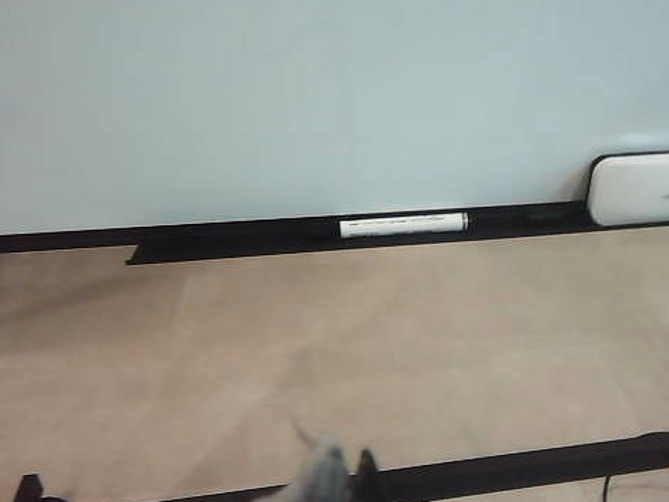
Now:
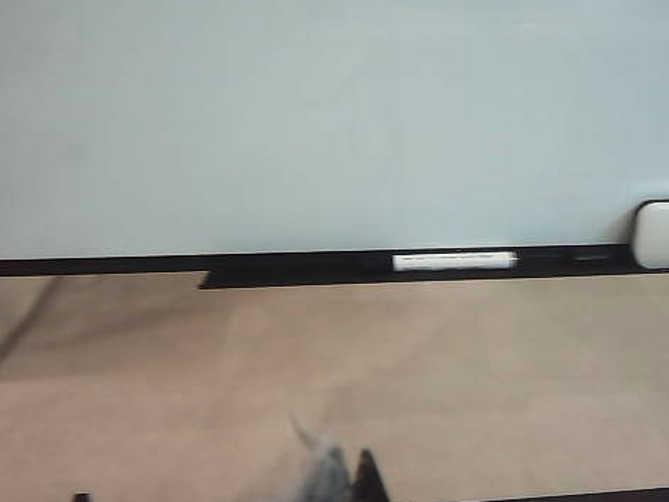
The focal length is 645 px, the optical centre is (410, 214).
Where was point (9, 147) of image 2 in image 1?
out of view
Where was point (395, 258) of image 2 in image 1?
[341, 224]
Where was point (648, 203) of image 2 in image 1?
[603, 158]
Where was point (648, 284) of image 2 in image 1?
[604, 240]
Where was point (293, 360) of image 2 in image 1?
[249, 326]
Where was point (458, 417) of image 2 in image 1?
[419, 376]
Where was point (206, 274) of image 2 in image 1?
[136, 248]
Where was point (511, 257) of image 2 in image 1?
[463, 219]
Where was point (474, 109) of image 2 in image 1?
[419, 61]
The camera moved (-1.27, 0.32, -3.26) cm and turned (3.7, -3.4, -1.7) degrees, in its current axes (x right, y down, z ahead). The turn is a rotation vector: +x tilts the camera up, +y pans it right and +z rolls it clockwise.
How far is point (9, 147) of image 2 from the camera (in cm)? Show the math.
Match in image 1: out of view, so can't triangulate
Depth ~ 50.5 cm
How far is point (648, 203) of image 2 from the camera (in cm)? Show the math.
Match in image 1: (603, 158)
Lens distortion: small
With the camera's turn undone = (603, 158) rotated by (-3.7, 3.4, 1.7) degrees = (646, 206)
Parallax in y = 206 - 203 = 3 px, too small to triangulate
Depth ~ 57.2 cm
